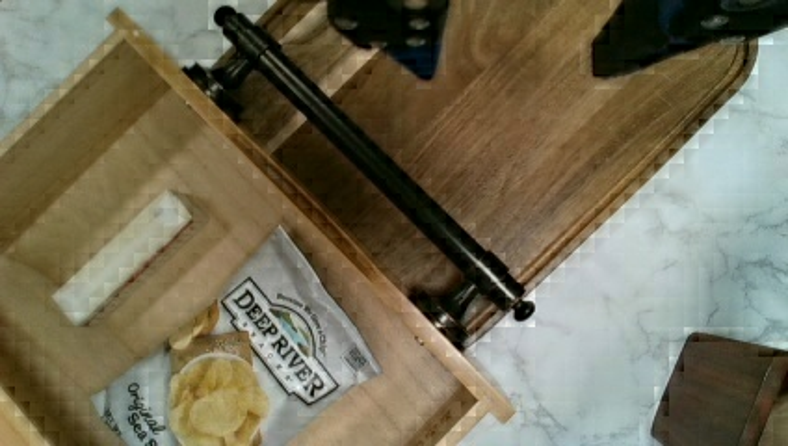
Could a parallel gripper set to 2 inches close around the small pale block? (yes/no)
Yes
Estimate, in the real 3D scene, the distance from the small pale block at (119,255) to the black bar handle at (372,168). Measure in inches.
7.6 inches
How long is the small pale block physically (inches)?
4.5 inches
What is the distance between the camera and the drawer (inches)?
17.9 inches
